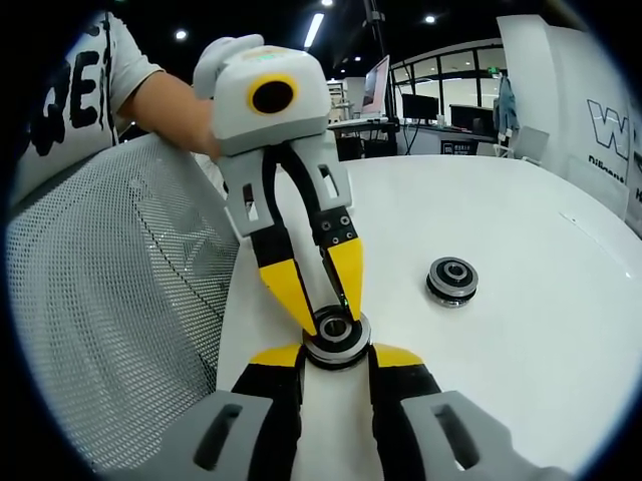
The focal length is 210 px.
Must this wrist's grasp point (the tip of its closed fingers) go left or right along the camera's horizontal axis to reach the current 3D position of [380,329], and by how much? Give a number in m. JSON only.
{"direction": "right", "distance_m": 0.031}

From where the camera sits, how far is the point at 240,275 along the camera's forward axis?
20.4cm

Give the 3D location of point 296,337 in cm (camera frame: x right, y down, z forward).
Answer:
(-2.4, 6.4, 13.9)

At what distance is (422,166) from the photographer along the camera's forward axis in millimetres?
476

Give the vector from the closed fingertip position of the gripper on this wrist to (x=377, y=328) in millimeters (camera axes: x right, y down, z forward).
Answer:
(29, -5, 12)

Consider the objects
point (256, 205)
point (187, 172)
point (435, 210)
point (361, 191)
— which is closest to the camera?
point (256, 205)

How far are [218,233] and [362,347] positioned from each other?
22.1 cm

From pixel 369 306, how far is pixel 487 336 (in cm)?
9.5

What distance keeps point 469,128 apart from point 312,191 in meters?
2.70

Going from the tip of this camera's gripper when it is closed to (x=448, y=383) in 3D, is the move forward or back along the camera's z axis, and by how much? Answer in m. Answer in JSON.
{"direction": "back", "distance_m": 0.033}

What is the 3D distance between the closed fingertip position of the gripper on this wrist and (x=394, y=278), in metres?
0.08

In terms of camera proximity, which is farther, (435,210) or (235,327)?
(435,210)

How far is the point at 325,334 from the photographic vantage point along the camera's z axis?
11.7cm

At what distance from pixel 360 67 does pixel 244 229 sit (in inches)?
211.69

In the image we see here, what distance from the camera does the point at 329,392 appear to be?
0.337 ft

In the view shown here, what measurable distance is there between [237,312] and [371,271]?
0.12 meters

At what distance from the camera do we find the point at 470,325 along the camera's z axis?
0.401ft

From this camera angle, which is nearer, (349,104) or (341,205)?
(341,205)

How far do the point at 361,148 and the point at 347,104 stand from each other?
5.694ft

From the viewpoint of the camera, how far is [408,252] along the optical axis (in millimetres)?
203

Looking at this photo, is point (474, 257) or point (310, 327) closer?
point (310, 327)

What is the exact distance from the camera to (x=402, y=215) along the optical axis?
0.878 ft

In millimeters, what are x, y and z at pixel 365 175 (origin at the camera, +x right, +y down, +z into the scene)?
(75, -150, 431)

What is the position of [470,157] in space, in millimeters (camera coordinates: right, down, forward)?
(492, -310, 580)

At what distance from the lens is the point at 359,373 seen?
0.364 feet

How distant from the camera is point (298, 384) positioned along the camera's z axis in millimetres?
79

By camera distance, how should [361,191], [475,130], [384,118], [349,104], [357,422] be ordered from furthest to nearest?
[349,104], [475,130], [384,118], [361,191], [357,422]
